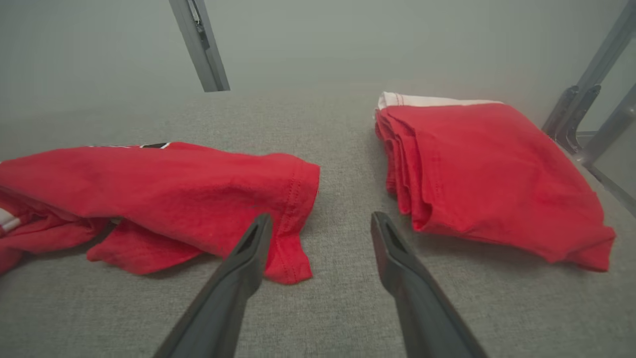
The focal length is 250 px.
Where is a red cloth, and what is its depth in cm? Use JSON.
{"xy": [189, 192], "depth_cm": 14.1}
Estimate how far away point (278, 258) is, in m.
0.16
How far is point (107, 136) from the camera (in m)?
0.30
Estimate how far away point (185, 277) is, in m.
0.17
